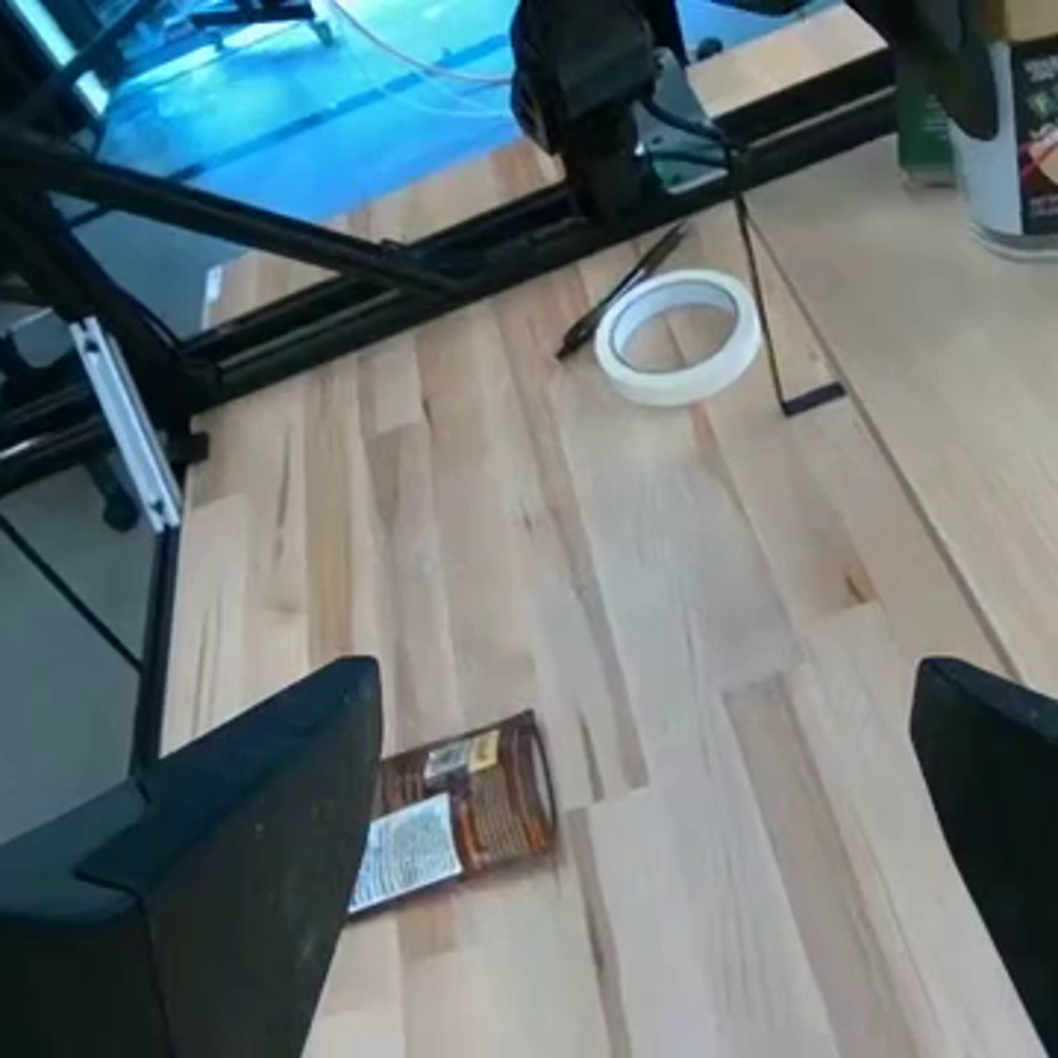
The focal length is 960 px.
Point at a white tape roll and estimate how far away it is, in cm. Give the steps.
Pixel: (686, 289)
Endpoints: (599, 365), (755, 313)
Size in the image = sqrt((755 - 599)^2 + (365 - 313)^2) = 164 px
Real size: about 10.0 cm
Depth = focal length * real size / size in the image = 960 * 10.0 / 164 = 58.5 cm
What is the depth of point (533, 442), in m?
0.597
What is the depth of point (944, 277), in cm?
36.8
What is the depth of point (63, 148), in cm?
57.4
